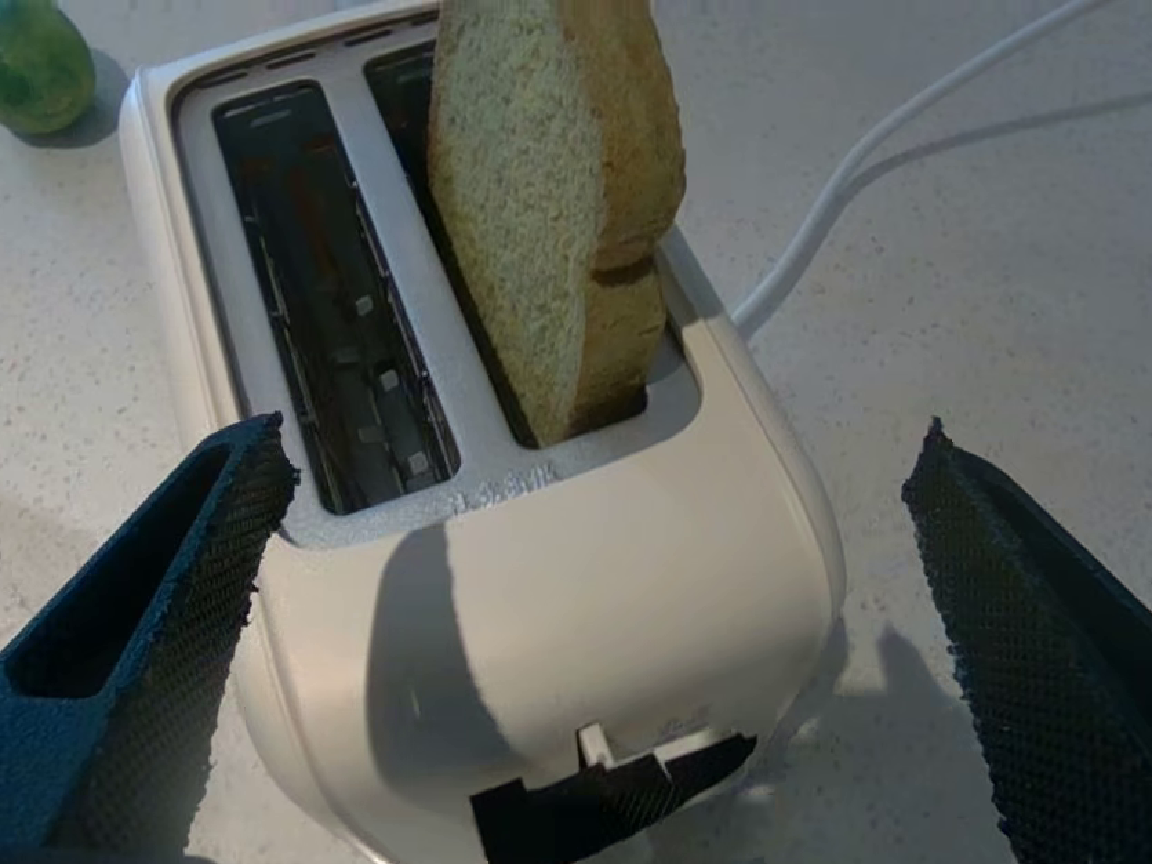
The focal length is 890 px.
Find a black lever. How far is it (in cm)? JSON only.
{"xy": [614, 808], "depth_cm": 16.6}
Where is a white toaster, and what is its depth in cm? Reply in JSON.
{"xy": [593, 595], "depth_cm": 16.6}
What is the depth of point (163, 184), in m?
0.22
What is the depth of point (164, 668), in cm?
8.5
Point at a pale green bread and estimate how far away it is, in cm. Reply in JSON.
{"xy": [552, 207], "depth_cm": 16.5}
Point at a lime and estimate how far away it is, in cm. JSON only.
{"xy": [17, 62], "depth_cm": 40.9}
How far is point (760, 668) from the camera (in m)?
0.18
